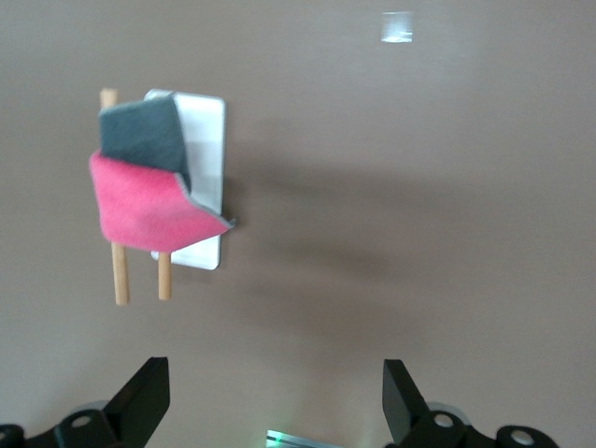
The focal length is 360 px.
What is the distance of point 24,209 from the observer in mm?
576

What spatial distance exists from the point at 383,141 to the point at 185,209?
246 mm

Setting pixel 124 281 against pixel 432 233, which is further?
pixel 432 233

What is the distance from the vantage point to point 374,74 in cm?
42.0

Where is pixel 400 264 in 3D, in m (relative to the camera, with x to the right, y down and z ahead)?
(0.138, 0.054, 0.488)

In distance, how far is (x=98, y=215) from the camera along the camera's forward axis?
55.4cm

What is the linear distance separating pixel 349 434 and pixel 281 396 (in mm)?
132

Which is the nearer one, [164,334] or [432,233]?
[432,233]

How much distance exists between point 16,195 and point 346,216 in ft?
1.70

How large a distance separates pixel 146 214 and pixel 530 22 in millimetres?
450

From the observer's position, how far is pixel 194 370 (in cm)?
61.9

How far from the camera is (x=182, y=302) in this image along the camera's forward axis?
57.7cm

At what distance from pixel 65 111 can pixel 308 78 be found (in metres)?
0.35

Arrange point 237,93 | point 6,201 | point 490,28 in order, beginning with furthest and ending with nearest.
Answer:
point 6,201 → point 237,93 → point 490,28

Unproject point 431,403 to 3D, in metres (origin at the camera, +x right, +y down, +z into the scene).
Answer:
(0.204, 0.275, 0.546)

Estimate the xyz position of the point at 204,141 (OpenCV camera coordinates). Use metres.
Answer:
(-0.124, -0.109, 0.481)

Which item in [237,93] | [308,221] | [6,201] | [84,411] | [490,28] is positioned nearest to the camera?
[84,411]

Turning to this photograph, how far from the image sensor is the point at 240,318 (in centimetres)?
56.5

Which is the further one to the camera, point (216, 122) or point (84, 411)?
point (216, 122)

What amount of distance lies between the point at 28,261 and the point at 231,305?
361 millimetres

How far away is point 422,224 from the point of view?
0.47 metres

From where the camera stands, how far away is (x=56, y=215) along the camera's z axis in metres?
0.57

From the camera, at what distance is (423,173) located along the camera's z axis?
0.45 m
